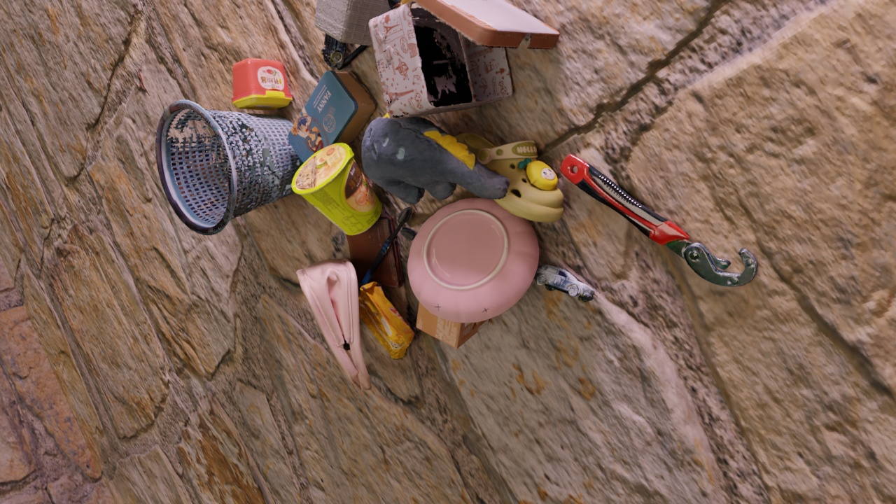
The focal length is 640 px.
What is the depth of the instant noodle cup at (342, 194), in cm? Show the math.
Edge pixels: (308, 158), (379, 217)
Physical size across the view: about 15.0 cm
Apparent size = sqrt((379 - 308)^2 + (217 - 158)^2) = 92 px
Depth = focal length * physical size / apparent size = 640 * 15.0 / 92 = 104.3 cm
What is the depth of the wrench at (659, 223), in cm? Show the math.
Edge pixels: (561, 172), (754, 278)
Physical size across the view: about 27.4 cm
Apparent size = sqrt((754 - 561)^2 + (278 - 172)^2) = 220 px
Depth = focal length * physical size / apparent size = 640 * 27.4 / 220 = 79.7 cm
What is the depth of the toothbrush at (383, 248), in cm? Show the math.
Edge pixels: (410, 207), (363, 287)
Physical size across the view: about 15.4 cm
Apparent size = sqrt((410 - 363)^2 + (287 - 207)^2) = 93 px
Depth = focal length * physical size / apparent size = 640 * 15.4 / 93 = 106.0 cm
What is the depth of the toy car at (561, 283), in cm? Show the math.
Edge pixels: (536, 272), (594, 292)
Physical size across the view: about 8.5 cm
Apparent size = sqrt((594 - 536)^2 + (292 - 272)^2) = 61 px
Depth = focal length * physical size / apparent size = 640 * 8.5 / 61 = 89.2 cm
